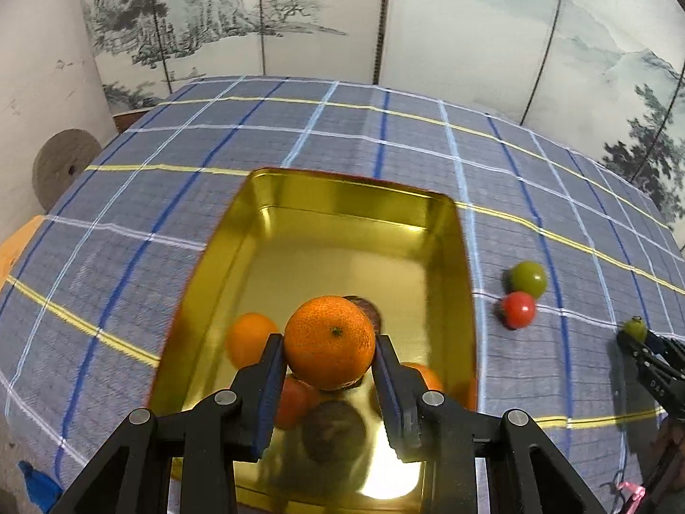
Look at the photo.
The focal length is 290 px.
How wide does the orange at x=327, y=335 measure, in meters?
0.035 meters.
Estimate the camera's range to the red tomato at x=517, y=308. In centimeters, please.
19.2 centimeters.
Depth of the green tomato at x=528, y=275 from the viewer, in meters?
0.204 meters.
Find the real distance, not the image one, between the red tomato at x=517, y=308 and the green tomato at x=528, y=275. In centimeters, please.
3.5 centimeters.
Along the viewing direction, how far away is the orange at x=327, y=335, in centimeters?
10.3 centimeters.
